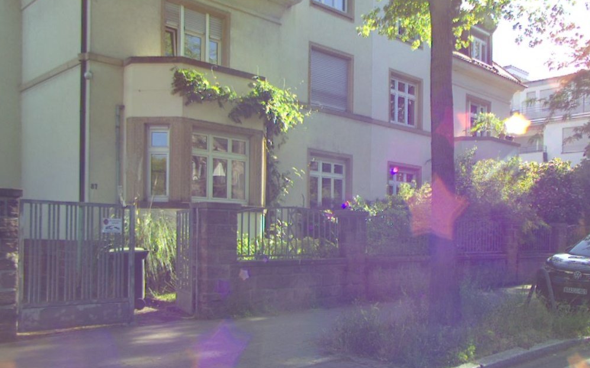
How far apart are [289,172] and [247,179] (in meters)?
2.72

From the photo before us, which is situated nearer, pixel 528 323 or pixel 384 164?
pixel 528 323

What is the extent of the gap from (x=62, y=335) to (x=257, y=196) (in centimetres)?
800

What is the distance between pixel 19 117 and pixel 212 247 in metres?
9.83

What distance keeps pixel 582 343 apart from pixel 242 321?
5.00 m

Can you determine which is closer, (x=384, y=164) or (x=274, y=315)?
(x=274, y=315)

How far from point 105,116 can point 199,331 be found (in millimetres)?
7242

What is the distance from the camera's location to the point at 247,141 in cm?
1499

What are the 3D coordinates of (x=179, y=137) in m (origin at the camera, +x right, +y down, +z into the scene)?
(-2.64, -1.00, 13.41)

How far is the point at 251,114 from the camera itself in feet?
48.7

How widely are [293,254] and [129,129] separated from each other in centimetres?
495

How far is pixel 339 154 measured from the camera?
1906cm

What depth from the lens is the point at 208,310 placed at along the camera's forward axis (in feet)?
29.7

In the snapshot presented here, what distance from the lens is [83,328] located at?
776 cm

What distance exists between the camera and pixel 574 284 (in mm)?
10896

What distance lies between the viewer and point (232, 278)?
941 centimetres

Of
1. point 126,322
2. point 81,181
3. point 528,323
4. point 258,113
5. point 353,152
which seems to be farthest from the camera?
point 353,152

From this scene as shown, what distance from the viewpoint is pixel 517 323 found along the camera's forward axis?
819 centimetres

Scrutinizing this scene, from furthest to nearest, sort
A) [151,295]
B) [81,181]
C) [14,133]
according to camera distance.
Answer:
[14,133], [81,181], [151,295]

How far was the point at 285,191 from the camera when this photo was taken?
679 inches

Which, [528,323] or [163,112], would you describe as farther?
[163,112]

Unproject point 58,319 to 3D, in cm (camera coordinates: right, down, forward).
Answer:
(-314, 173, 762)

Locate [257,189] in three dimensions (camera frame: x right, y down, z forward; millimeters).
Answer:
(-945, 135, 14864)
